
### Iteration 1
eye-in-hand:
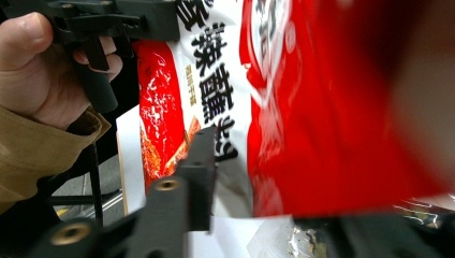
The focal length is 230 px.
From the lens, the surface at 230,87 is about 4.9 inches away.
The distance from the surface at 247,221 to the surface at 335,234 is 6.0 inches.
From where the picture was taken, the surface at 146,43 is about 6.5 inches away.

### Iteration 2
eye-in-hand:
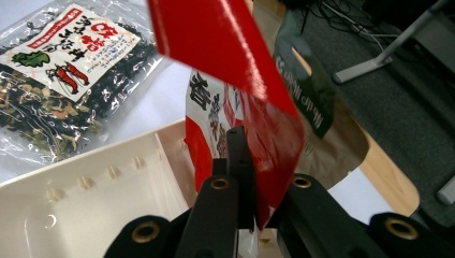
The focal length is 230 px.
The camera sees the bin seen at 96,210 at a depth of 8.7 inches.
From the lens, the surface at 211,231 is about 2.1 inches away.
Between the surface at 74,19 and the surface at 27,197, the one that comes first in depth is the surface at 27,197.
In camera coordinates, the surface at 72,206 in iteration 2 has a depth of 8.5 inches.

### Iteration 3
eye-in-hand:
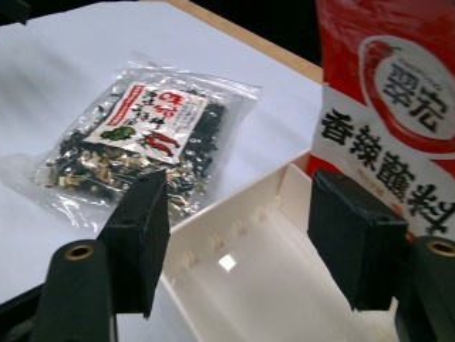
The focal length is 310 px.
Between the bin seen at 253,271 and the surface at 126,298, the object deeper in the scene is the bin seen at 253,271.

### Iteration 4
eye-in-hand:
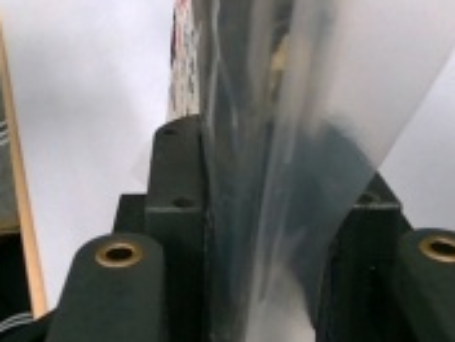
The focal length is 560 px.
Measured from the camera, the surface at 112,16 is 17.0 inches away.
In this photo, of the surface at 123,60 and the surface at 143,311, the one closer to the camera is the surface at 143,311.
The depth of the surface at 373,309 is 3.3 inches.
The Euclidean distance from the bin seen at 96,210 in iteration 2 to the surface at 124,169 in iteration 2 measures 1.7 inches.
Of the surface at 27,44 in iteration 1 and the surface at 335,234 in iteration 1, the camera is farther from the surface at 27,44 in iteration 1.
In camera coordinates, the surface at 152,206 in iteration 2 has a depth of 9.1 inches.
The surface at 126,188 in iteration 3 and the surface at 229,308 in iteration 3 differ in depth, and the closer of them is the surface at 229,308 in iteration 3.
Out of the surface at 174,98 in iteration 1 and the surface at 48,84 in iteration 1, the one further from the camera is the surface at 48,84 in iteration 1.
